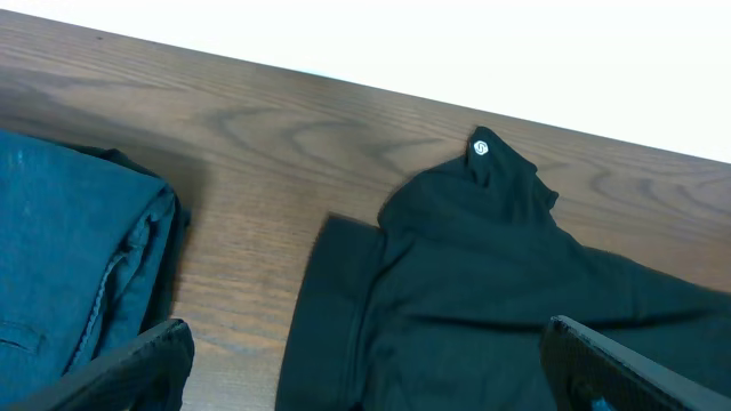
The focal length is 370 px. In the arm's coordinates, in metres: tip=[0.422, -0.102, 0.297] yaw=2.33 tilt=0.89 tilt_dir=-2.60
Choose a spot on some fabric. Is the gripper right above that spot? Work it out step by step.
Fabric: pixel (435, 291)
Going straight down, the gripper lands at: (288, 356)
Error right in the picture ≈ 0.159 m
Error up in the picture ≈ 0.071 m
Picture right, in the arm's axes = (cos(yaw), sin(yaw)) = (cos(2.33), sin(2.33)) = (-0.688, 0.725)
Picture up, in the arm's axes = (-sin(yaw), cos(yaw)) = (-0.725, -0.688)
Move = error right × picture right + error up × picture up = 0.159 × (-0.688, 0.725) + 0.071 × (-0.725, -0.688) = (-0.161, 0.066) m
Target = tip + move = (0.422, -0.102) + (-0.161, 0.066) = (0.261, -0.036) m
Length of the move = √((-0.161)² + 0.066²) = 0.174 m
Lined up (within 0.02 m)? 0.174 ≥ 0.02, so no
